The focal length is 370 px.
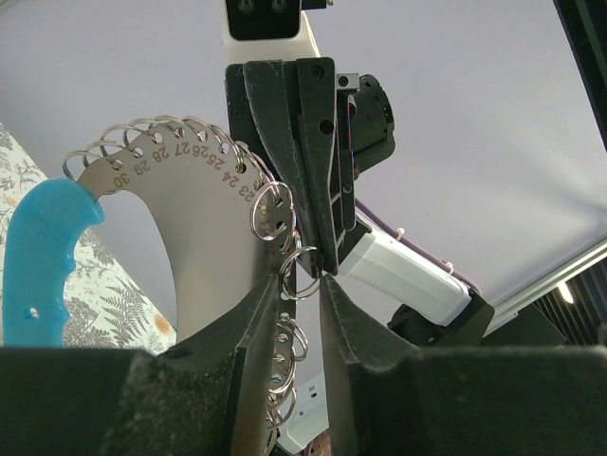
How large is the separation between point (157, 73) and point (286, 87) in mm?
581

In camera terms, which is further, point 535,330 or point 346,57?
point 535,330

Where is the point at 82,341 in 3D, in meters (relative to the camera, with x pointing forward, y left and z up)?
(0.480, 0.294, -0.143)

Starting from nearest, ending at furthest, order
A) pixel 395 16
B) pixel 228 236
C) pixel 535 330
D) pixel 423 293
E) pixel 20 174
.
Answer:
pixel 228 236 → pixel 423 293 → pixel 20 174 → pixel 395 16 → pixel 535 330

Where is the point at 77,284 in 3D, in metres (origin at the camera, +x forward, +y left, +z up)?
(0.536, 0.335, -0.076)

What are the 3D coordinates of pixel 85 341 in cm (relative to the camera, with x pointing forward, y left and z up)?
(48.5, 29.2, -14.4)

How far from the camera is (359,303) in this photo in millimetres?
818

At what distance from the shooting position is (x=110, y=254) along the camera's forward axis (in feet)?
2.17

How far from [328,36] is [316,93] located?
553mm

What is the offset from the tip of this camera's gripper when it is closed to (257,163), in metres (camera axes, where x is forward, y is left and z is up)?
(0.011, 0.017, 0.048)

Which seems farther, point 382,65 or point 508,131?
point 508,131

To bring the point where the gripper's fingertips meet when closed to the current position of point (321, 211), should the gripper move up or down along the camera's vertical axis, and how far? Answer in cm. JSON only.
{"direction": "up", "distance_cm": 2.8}

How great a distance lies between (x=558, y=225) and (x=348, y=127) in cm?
77.1

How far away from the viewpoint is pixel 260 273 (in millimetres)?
159

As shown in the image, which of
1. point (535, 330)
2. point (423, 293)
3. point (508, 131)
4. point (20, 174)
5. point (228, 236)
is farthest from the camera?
point (535, 330)

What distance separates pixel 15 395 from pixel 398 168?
29.38 inches

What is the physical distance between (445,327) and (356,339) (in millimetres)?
406

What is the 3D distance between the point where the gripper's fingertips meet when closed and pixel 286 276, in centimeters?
0.9

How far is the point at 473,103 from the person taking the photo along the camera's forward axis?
27.96 inches

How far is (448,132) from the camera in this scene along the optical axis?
72.3 cm

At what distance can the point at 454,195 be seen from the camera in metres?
0.76

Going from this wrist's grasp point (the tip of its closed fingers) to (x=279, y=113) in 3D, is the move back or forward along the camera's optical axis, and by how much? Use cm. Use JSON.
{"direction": "forward", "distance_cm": 4.2}

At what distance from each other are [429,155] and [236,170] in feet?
2.13

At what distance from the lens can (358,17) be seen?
65.9 centimetres

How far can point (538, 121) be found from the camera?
728 mm

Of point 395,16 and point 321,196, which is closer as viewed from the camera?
point 321,196

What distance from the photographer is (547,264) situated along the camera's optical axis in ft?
2.69
